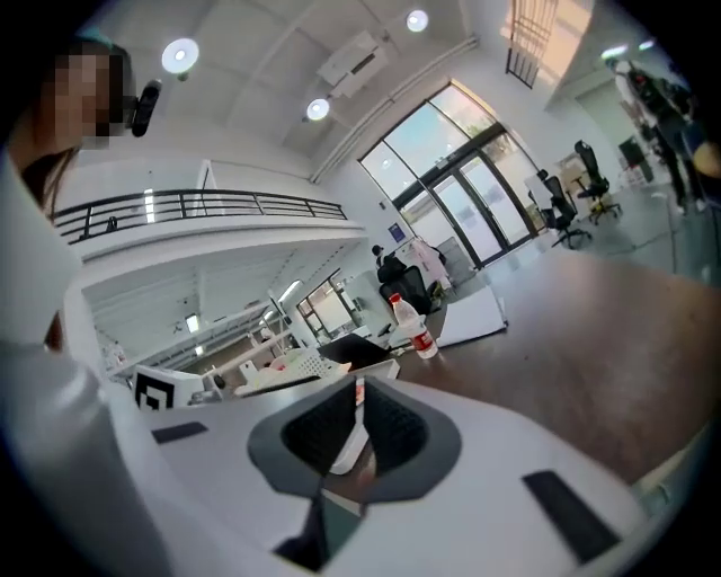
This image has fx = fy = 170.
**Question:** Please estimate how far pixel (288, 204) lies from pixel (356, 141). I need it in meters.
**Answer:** Around 2.48 meters, point to point.

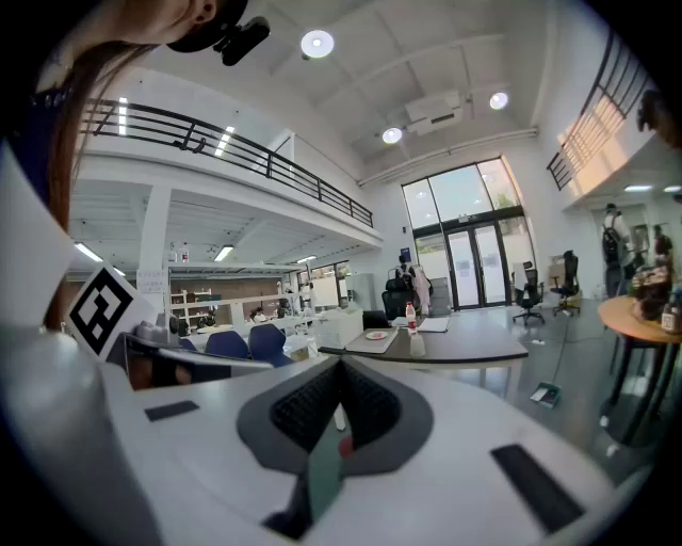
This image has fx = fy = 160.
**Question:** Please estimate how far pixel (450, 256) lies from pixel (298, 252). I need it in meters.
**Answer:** Around 4.56 meters, point to point.

